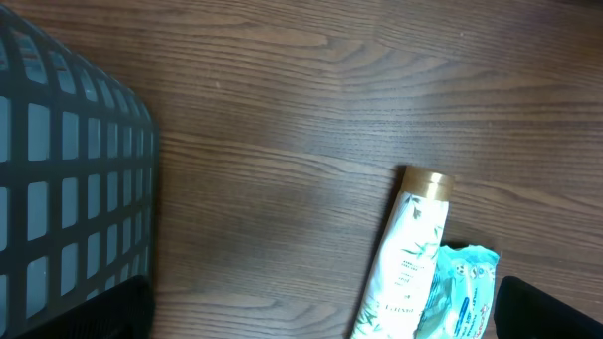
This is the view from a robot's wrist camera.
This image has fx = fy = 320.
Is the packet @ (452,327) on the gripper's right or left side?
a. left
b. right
b
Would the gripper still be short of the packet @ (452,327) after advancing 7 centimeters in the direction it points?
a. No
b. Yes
b
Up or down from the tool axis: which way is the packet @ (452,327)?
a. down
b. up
a
